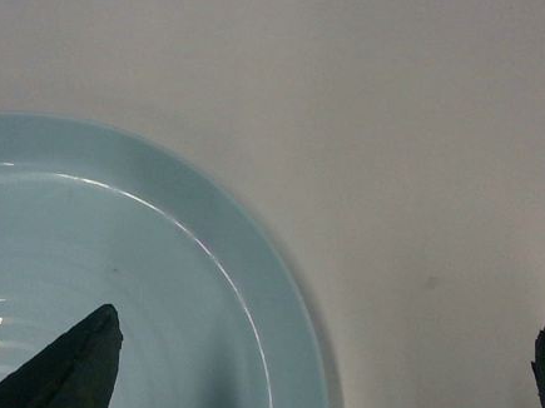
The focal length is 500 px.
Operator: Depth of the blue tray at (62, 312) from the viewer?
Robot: The camera sees the blue tray at (62, 312) at a depth of 14.8 centimetres.
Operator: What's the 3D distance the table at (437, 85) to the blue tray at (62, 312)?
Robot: The table at (437, 85) and the blue tray at (62, 312) sit about 16.8 centimetres from each other.
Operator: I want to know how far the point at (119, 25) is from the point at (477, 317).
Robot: The point at (119, 25) and the point at (477, 317) are 17.3 centimetres apart.
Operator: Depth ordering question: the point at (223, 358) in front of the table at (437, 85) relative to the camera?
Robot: yes
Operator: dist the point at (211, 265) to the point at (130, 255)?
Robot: Going straight from the point at (211, 265) to the point at (130, 255) covers 2.5 centimetres.
